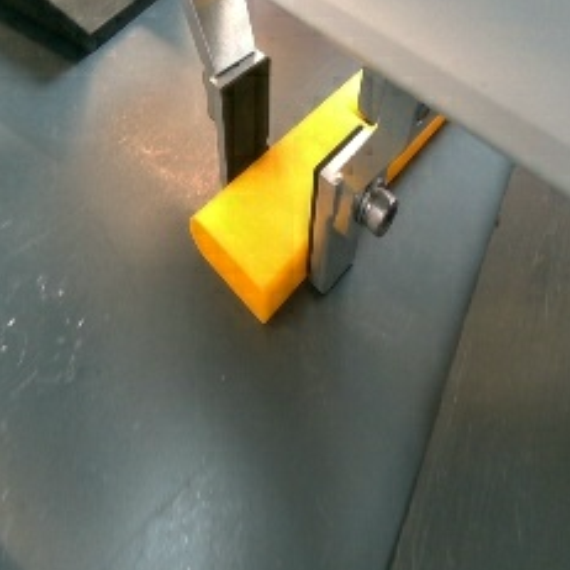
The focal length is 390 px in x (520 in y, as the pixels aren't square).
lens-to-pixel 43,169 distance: 16.2 centimeters
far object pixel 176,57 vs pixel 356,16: Pixel 176,57
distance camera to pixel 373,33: 7.2 centimeters
